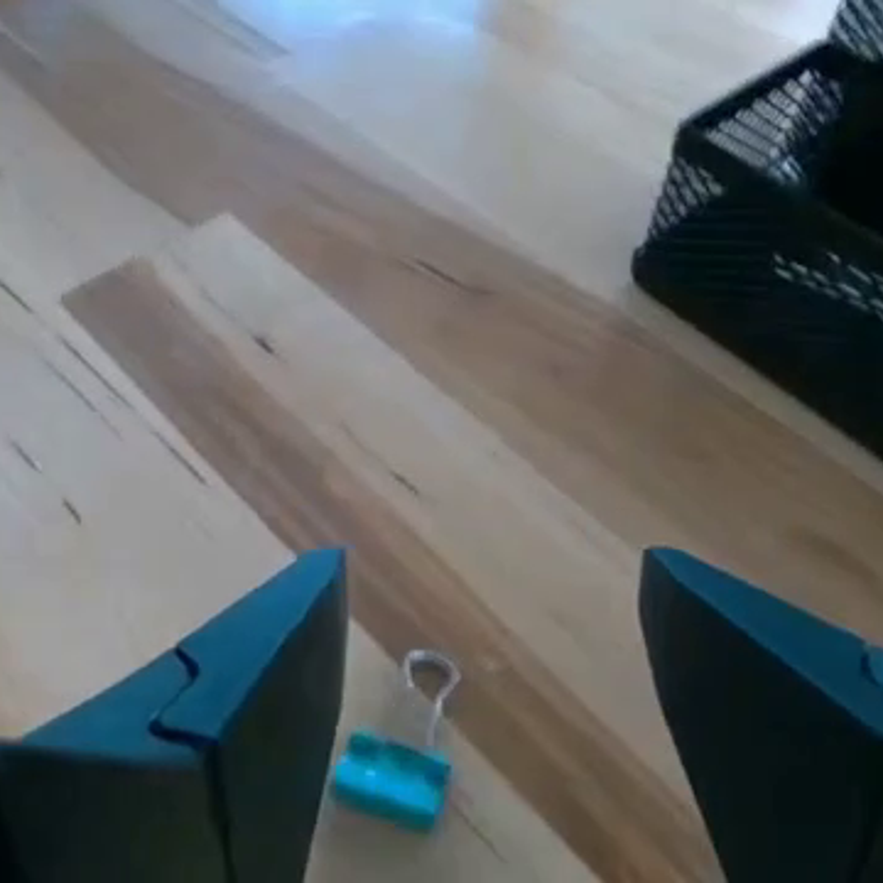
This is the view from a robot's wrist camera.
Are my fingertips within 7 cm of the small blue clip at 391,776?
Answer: yes
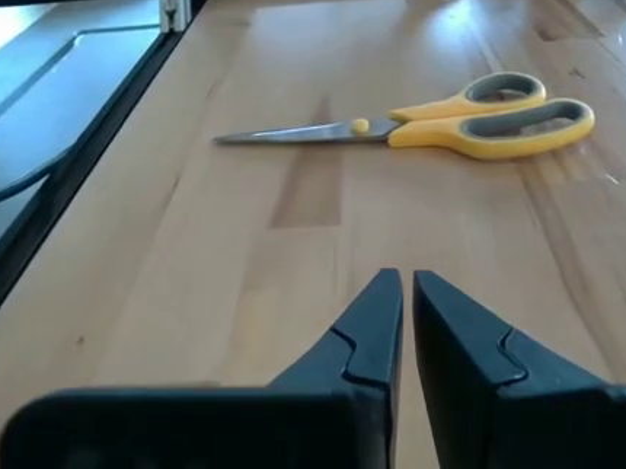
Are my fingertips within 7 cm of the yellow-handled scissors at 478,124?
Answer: no
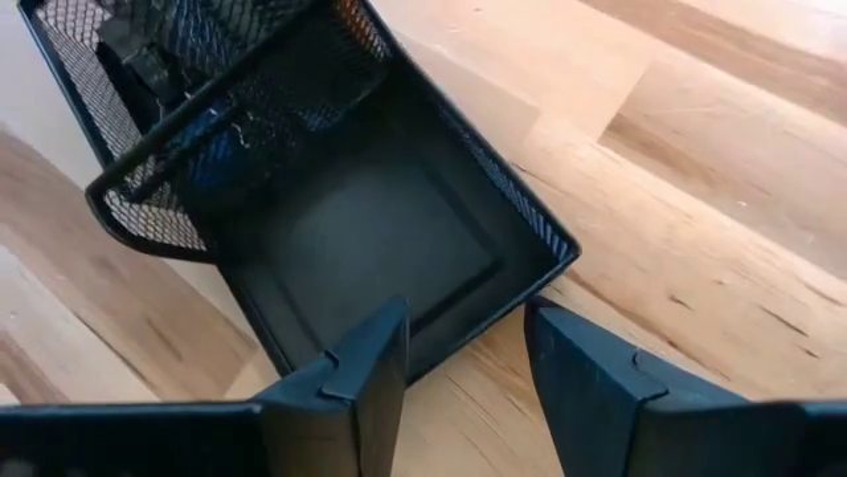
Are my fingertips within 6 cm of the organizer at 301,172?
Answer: no
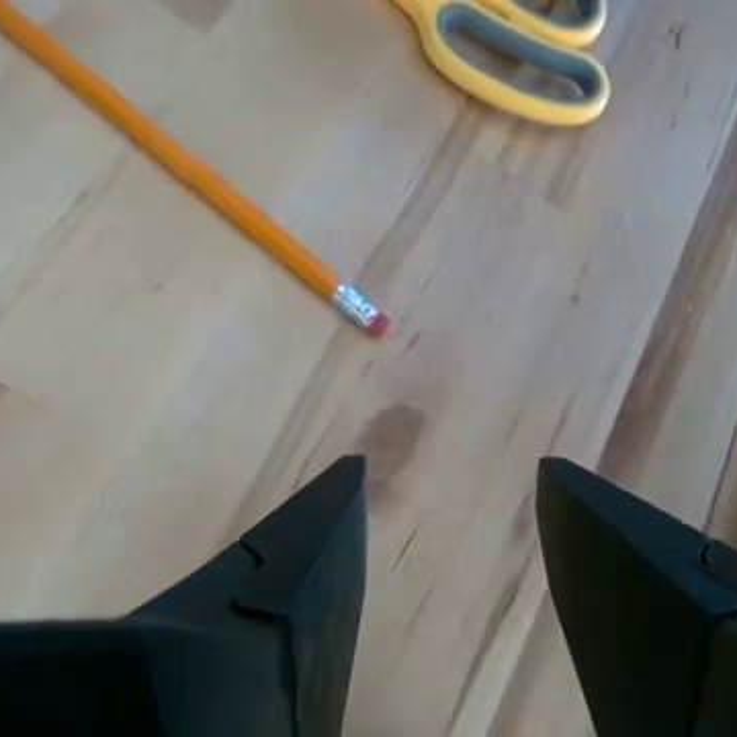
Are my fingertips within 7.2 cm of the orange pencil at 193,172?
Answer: no
